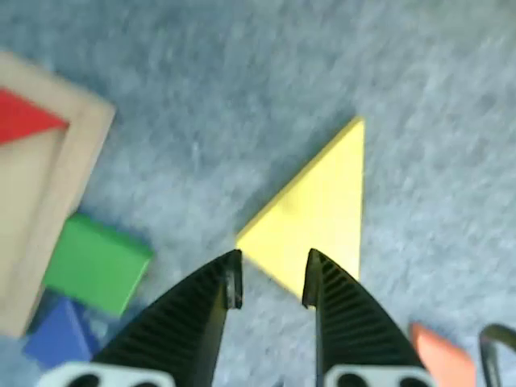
If the gripper is at the image centre, which way, right or left, must it move in the image to get away from the green square?
Answer:
right
In normalised coordinates running from -1 at the left edge to +1 at the right edge, is the blue triangle at pixel (x=63, y=339)'s horizontal coordinate positive or negative?
Answer:
negative
In standard image pixel coordinates, would the check x(the blue triangle at pixel (x=63, y=339)) > x(the yellow triangle at pixel (x=316, y=211)) pass?
Answer:
no
If the wrist camera rolled 180 degrees about its lens axis, on which side of the green square would the yellow triangle at pixel (x=316, y=211) appear, right or left?
Answer:
left
